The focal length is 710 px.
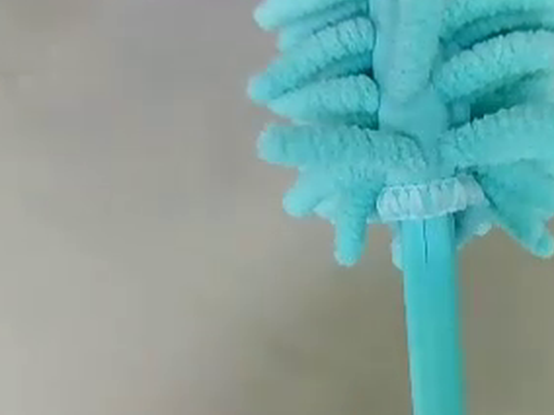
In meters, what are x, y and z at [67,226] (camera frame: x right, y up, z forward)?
(-0.104, -0.008, 0.341)

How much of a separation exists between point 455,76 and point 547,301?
0.208 meters

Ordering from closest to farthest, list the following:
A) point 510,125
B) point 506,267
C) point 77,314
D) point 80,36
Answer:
point 510,125 < point 506,267 < point 80,36 < point 77,314

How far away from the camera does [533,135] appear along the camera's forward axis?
0.109 meters

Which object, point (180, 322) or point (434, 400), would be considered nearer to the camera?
point (434, 400)

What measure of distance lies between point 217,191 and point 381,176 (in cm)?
20.7

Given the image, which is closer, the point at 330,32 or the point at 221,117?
the point at 330,32

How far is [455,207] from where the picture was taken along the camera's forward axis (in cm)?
11.4

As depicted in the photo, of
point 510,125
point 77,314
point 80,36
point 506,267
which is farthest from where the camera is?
point 77,314

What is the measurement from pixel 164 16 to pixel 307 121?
200 mm

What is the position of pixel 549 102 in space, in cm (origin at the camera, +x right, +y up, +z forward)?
(4.5, 1.9, 11.2)

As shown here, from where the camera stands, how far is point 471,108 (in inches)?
4.57

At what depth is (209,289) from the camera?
329 mm

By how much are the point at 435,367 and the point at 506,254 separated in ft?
0.615

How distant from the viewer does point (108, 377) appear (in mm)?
357

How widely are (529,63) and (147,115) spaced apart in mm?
230

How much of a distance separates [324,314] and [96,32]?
0.546 feet

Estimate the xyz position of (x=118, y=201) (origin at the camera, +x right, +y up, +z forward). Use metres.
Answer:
(-0.075, 0.004, 0.330)

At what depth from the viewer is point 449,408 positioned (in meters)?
0.116

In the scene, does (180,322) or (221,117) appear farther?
(180,322)

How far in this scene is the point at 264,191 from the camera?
311mm

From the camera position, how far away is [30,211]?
1.129 ft

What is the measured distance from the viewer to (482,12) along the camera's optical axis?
0.370 ft
